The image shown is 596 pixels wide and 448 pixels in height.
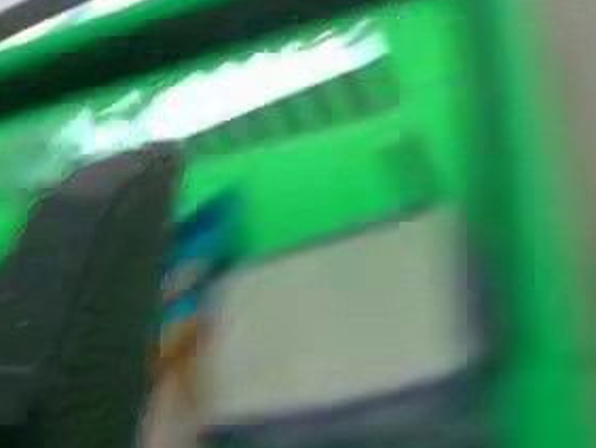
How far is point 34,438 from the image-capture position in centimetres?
6.1

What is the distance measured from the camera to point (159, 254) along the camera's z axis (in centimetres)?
9.0

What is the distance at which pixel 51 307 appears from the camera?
6.6 centimetres

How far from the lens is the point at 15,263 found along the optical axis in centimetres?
7.3

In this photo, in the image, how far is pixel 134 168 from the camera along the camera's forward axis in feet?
0.29
